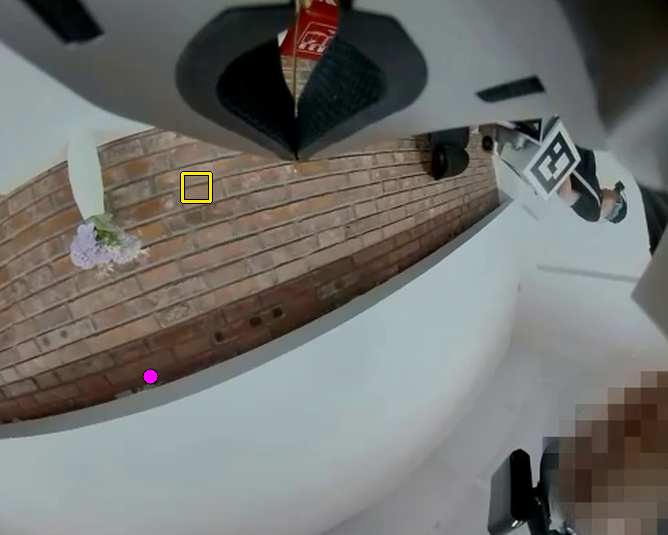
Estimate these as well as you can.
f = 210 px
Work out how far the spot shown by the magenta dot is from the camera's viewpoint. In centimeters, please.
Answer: That's 43.2 cm.
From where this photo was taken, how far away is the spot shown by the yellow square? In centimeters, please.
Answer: It's about 45.8 cm away.
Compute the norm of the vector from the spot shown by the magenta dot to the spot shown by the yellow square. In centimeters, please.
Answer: Best guess: 58.6 cm.
